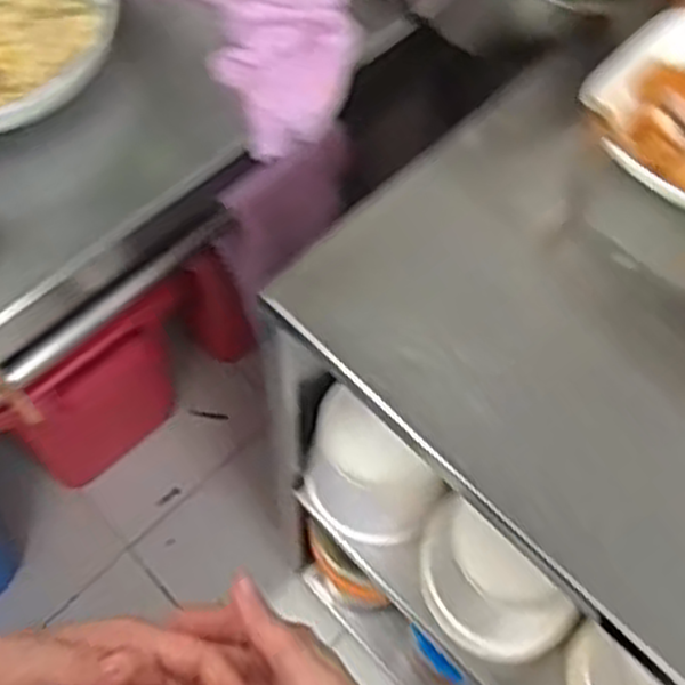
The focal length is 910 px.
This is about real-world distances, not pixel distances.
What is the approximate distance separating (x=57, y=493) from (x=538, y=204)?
3.155ft

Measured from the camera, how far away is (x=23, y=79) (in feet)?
2.01

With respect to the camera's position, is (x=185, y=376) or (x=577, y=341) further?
(x=185, y=376)

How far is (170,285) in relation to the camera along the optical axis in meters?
1.05

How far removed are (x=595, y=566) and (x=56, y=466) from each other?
990 mm

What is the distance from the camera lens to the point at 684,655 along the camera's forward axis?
20.18 inches

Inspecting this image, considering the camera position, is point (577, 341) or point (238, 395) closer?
point (577, 341)

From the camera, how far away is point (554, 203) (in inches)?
24.74

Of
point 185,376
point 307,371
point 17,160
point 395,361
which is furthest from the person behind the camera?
point 185,376

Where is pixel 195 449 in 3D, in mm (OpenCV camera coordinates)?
(-223, 158, 1415)

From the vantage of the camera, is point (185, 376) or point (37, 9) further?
point (185, 376)

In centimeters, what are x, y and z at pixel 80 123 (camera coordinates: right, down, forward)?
(-19.7, -16.5, 66.9)

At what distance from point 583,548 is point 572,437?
6.9cm

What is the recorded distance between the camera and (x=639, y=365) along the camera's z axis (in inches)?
23.56

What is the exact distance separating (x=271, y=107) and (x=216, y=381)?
2.653 ft

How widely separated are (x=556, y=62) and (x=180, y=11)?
304 mm

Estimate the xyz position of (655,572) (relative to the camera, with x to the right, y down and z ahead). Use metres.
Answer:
(0.177, 0.128, 0.531)

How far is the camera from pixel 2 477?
4.329 ft

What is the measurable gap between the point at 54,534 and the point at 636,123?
1.04m

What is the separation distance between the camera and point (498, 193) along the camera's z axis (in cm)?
62.3

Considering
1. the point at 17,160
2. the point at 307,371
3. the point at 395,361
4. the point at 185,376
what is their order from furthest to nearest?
the point at 185,376, the point at 307,371, the point at 17,160, the point at 395,361

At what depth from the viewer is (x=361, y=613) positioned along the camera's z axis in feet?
3.89

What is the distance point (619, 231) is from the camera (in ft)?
2.06
